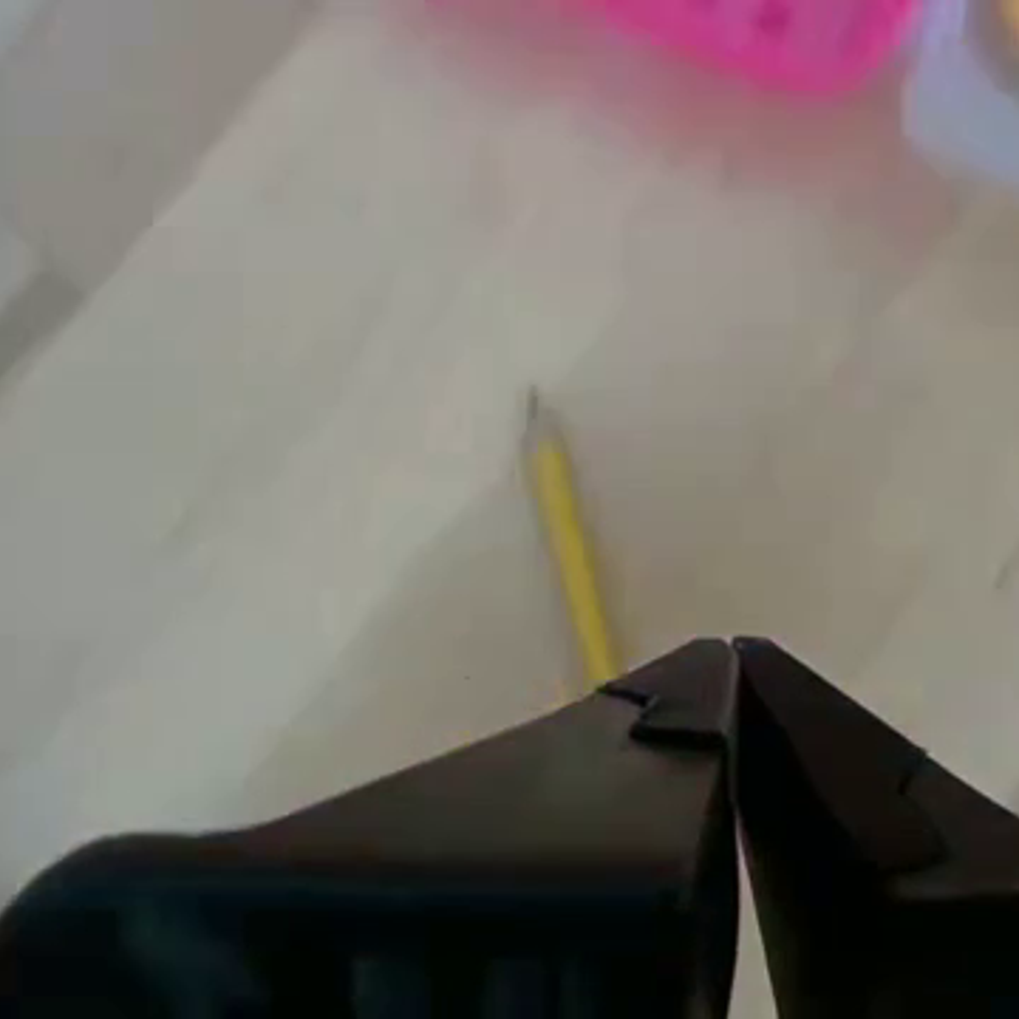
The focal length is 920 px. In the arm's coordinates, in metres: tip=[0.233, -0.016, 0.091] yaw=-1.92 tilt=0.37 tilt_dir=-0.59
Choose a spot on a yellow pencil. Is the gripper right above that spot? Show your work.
Yellow pencil: at (559, 539)
Going straight down, the gripper lands at: (620, 605)
Gap right in the picture: about -0.014 m
Gap up in the picture: about 0.016 m
Picture right, in the arm's axes = (cos(yaw), sin(yaw)) = (cos(-1.92), sin(-1.92)) = (-0.342, -0.940)
Picture up, in the arm's axes = (-sin(yaw), cos(yaw)) = (0.940, -0.342)
Move = gap right * picture right + gap up * picture up = -0.014 * (-0.342, -0.940) + 0.016 * (0.940, -0.342) = (0.020, 0.008) m
Target = tip + move = (0.233, -0.016) + (0.020, 0.008) = (0.253, -0.008) m
Length of the move = sqrt(0.020^2 + 0.008^2) = 0.022 m
Lined up (within 0.02 m)? 0.022 >= 0.02, so no
